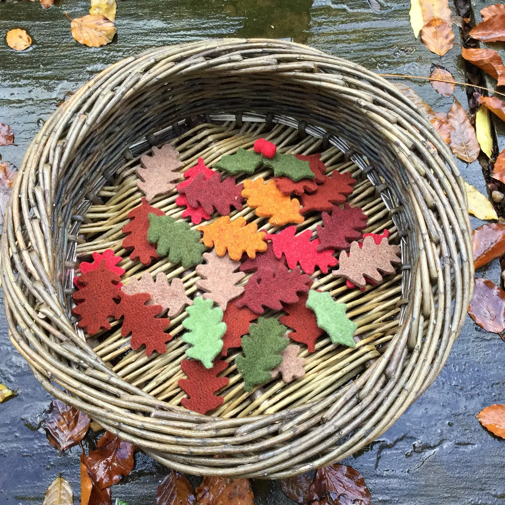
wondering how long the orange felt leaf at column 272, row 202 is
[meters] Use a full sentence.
The longest side of the orange felt leaf at column 272, row 202 is approximately 0.075 m.

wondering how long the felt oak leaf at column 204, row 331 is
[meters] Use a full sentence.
The longest side of the felt oak leaf at column 204, row 331 is approximately 0.069 m.

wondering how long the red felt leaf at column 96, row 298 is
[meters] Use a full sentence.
The longest side of the red felt leaf at column 96, row 298 is approximately 0.078 m.

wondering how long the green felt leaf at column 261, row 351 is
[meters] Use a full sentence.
The longest side of the green felt leaf at column 261, row 351 is approximately 0.076 m.

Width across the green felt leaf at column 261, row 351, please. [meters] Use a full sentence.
Side to side, the width of the green felt leaf at column 261, row 351 is about 0.042 m.

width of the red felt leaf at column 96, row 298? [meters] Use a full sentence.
Width-wise, the red felt leaf at column 96, row 298 comes in at 0.046 m.

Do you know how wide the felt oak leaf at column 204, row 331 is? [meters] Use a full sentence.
The felt oak leaf at column 204, row 331 measures 0.044 m across.

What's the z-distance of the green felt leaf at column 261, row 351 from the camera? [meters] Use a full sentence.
The distance between the camera and the green felt leaf at column 261, row 351 comes out to 0.663 m.

